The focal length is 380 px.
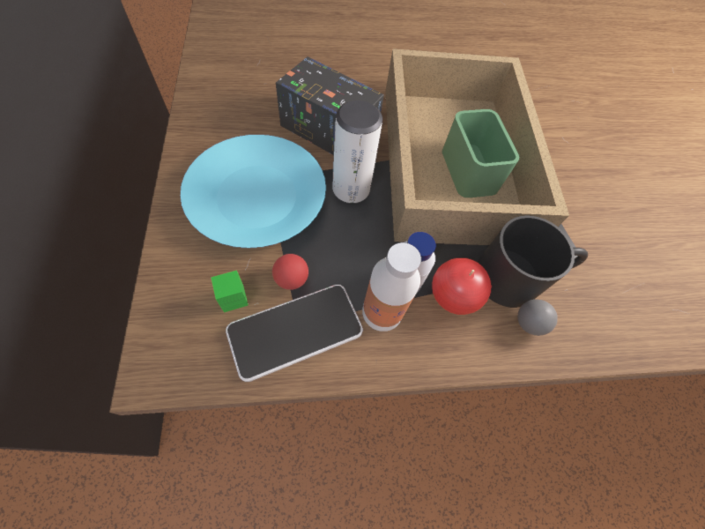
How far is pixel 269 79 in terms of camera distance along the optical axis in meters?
0.644

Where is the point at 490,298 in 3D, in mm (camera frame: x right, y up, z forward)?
(174, -43, 481)

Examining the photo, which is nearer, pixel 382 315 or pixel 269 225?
pixel 382 315

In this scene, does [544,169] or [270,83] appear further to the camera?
[270,83]

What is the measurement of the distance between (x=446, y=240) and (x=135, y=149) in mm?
820

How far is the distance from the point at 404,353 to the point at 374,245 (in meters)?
0.147

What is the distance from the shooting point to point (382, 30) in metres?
0.734

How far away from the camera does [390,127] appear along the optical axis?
0.577 m

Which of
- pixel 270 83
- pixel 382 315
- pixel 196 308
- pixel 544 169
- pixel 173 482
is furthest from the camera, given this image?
pixel 173 482

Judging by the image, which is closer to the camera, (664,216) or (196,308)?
(196,308)

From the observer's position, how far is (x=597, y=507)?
1.025 metres

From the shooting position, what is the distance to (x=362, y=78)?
664 millimetres

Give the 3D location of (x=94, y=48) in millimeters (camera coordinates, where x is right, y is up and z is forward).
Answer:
(-520, 436, 770)

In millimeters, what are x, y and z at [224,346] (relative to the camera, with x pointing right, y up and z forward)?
(-145, -93, 431)

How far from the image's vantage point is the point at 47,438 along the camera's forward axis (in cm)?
59.7

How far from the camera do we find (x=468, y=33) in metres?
0.751

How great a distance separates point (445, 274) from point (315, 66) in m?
0.356

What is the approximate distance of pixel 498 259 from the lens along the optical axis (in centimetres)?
43.4

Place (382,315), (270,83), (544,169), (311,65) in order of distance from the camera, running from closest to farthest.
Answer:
(382,315) < (544,169) < (311,65) < (270,83)

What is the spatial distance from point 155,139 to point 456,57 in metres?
0.849

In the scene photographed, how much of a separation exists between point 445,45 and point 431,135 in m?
0.248

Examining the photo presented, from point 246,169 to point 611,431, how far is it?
1.244m

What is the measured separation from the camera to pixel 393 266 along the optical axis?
337 millimetres
